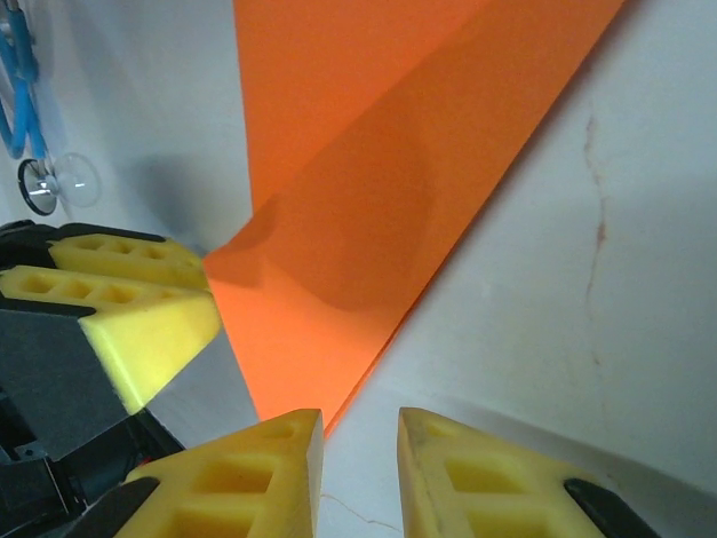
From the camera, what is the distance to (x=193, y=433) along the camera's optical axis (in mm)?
308

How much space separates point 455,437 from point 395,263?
0.139 feet

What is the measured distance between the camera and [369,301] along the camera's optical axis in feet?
0.378

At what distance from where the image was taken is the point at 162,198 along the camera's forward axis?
0.679 ft

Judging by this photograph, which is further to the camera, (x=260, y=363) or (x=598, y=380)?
(x=260, y=363)

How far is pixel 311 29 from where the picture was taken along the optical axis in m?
0.101

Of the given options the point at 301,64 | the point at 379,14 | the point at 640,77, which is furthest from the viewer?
the point at 301,64

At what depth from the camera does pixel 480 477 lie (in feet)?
0.239

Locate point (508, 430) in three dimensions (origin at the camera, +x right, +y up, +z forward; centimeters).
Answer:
(3.3, -3.6, 10.0)

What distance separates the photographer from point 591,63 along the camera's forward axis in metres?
0.065

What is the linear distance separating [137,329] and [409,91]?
0.101 meters

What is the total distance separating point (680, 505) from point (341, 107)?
101 mm

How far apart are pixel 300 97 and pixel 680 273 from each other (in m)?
0.089

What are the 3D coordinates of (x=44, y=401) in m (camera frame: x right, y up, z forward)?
(-0.094, -0.039, 0.131)

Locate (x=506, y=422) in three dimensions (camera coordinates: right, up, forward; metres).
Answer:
(0.033, -0.034, 0.100)

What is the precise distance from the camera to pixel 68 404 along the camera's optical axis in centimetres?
13.2

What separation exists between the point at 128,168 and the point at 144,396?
14.0cm

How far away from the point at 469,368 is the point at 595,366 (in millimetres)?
28

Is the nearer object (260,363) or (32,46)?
(260,363)

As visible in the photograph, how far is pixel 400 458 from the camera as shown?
0.302 feet

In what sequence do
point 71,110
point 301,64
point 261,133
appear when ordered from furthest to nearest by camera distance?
point 71,110 > point 261,133 > point 301,64

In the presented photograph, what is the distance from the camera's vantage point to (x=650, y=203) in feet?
0.216

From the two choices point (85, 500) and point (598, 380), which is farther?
point (85, 500)
